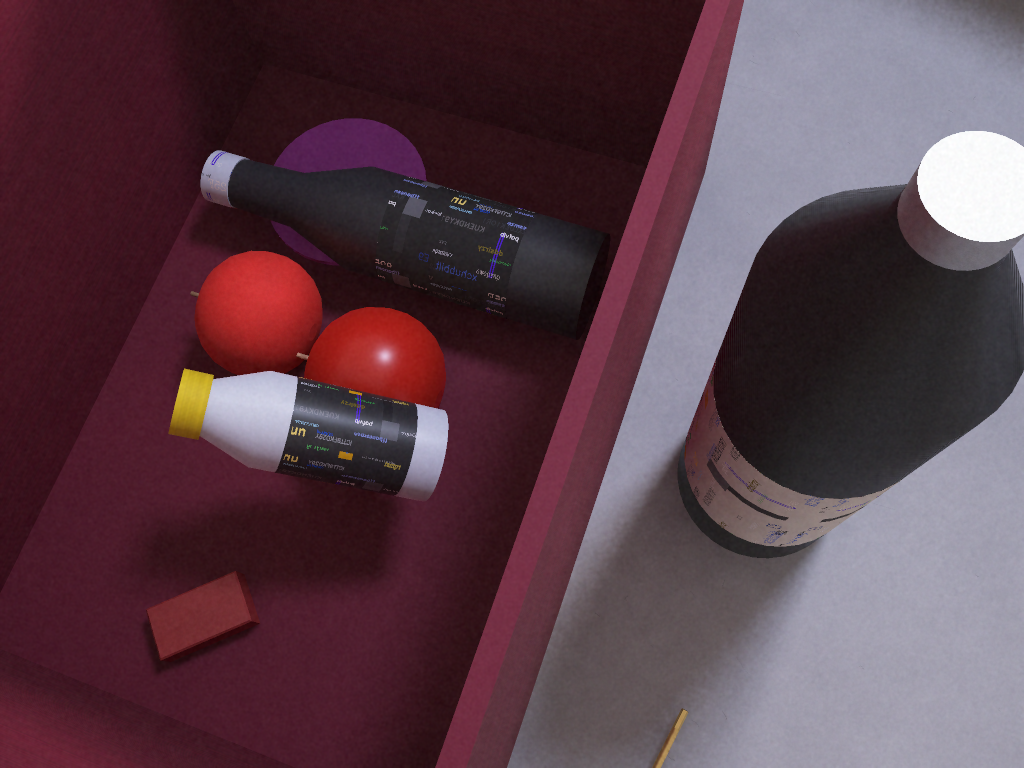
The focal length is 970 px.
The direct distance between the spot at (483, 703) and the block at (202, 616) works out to 0.26 m.
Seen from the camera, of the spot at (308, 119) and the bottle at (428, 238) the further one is the spot at (308, 119).
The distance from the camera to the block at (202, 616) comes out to 0.51 m.
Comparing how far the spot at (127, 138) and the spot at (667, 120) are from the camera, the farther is the spot at (127, 138).
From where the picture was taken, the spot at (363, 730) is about 0.50 m away.
